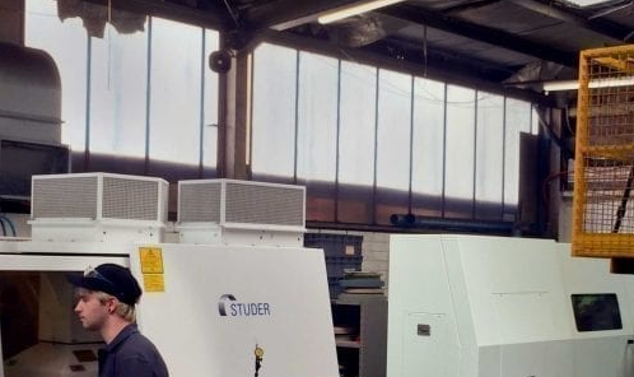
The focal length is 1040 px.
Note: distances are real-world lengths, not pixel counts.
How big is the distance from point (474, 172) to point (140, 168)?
5.31 m

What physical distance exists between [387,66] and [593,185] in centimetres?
839

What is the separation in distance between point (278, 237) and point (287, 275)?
207mm

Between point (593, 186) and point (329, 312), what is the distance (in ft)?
6.12

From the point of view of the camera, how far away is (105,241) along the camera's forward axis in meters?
4.45

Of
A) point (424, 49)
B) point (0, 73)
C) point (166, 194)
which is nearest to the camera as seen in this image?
point (166, 194)

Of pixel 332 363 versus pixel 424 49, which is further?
pixel 424 49

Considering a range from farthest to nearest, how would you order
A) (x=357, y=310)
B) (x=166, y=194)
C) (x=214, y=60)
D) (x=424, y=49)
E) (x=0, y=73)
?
(x=424, y=49) → (x=214, y=60) → (x=357, y=310) → (x=0, y=73) → (x=166, y=194)

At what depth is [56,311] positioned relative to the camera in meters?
4.63

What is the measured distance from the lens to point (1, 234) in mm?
5190

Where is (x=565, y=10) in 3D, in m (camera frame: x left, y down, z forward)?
(-2.44, -1.75, 10.14)

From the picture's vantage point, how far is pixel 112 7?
29.5 feet

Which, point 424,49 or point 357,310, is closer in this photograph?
point 357,310

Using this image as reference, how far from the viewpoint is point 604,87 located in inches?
144

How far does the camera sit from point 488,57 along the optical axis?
41.9ft

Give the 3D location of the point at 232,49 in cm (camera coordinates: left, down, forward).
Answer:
(78, -130, 997)

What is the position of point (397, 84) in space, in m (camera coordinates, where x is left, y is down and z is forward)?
(-0.95, -1.22, 12.30)

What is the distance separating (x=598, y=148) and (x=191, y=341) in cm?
194

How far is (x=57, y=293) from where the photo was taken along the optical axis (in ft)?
15.2

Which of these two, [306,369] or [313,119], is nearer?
[306,369]

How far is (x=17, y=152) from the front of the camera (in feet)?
17.5

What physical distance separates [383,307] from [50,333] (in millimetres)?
2525

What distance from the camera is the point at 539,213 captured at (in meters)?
14.0
